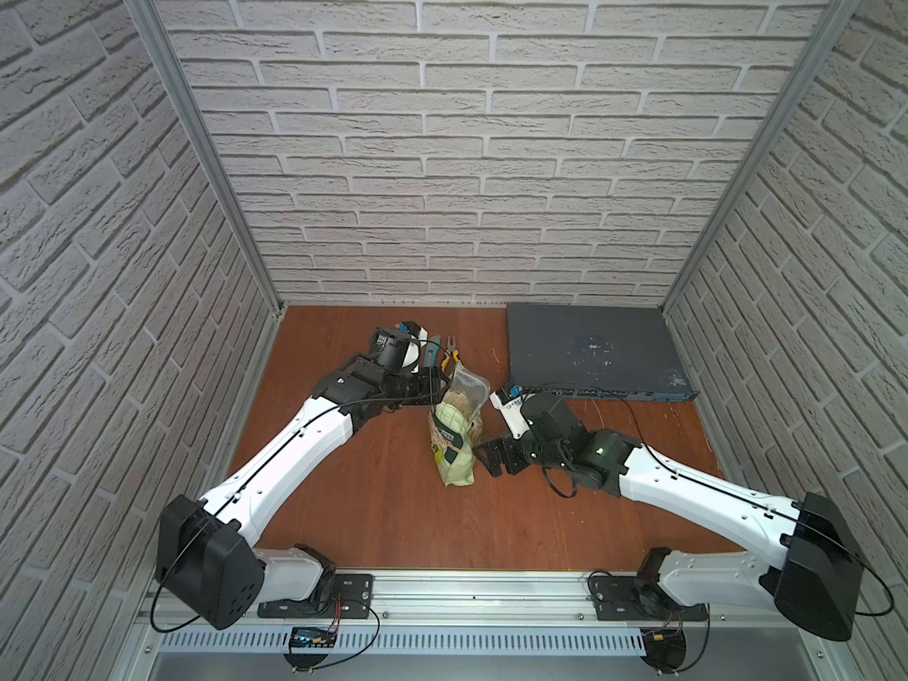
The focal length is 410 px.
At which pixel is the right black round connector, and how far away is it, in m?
(665, 651), 0.721 m
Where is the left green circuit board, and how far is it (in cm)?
(299, 637), 73.8 cm
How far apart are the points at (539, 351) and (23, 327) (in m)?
0.957
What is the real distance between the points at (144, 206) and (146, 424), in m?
0.389
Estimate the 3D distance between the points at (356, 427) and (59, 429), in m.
0.418
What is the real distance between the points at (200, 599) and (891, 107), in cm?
114.4
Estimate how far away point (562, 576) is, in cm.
80.8
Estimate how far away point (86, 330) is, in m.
0.611
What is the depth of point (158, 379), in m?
0.770
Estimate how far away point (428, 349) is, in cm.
111.2
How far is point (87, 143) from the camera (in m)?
0.611
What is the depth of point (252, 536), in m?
0.429
